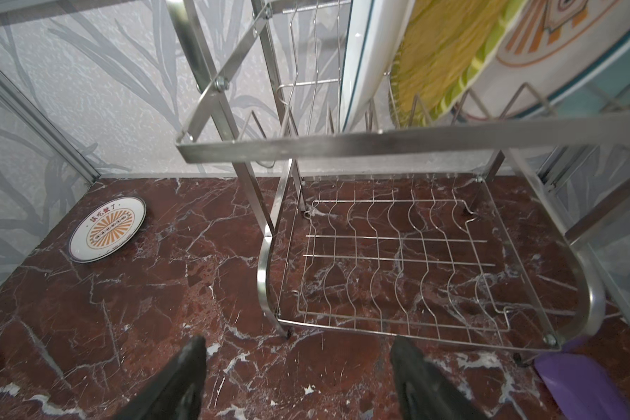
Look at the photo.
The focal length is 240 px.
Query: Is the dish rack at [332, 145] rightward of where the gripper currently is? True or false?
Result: True.
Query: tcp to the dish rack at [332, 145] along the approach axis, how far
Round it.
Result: 2 inches.
